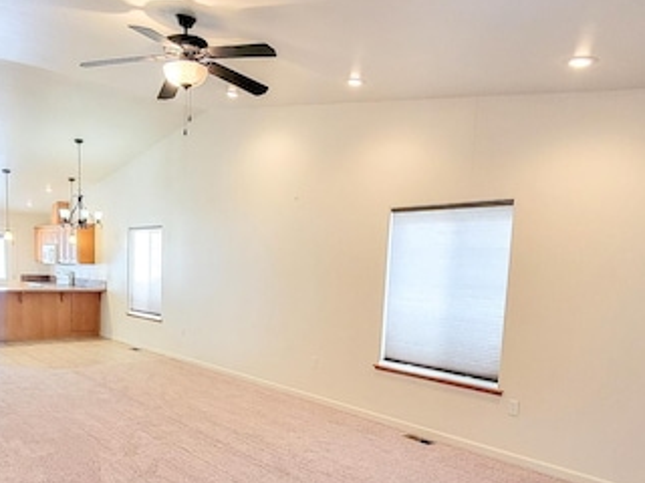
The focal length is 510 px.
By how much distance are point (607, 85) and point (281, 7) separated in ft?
6.72

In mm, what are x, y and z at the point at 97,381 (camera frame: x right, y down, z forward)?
(-2541, 1590, 5361)

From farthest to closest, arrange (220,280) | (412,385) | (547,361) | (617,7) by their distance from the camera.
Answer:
(220,280), (412,385), (547,361), (617,7)

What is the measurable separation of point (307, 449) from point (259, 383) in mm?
2007

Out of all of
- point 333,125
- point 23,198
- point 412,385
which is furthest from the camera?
point 23,198

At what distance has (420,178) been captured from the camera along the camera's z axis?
446cm

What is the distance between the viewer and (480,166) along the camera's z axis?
4.09 metres

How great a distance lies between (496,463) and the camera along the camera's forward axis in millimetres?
3625

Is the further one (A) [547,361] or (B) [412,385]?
(B) [412,385]

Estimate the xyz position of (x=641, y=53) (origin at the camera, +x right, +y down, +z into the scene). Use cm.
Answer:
(159, -90, 296)

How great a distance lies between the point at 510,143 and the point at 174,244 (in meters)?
4.61

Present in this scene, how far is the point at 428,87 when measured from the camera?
13.5 ft

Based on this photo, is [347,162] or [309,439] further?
[347,162]

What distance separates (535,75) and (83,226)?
302 inches

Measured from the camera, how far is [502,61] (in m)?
3.37

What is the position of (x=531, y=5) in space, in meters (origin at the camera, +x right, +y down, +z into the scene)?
(0.92, -1.03, 2.64)

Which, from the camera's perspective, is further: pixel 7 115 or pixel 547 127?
pixel 7 115

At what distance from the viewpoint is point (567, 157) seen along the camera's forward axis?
12.1ft

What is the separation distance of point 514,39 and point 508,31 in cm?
11

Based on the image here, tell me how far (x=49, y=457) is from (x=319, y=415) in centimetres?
231

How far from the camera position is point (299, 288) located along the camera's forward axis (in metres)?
5.28

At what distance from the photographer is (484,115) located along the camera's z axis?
161 inches

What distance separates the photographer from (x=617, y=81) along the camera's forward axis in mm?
3418
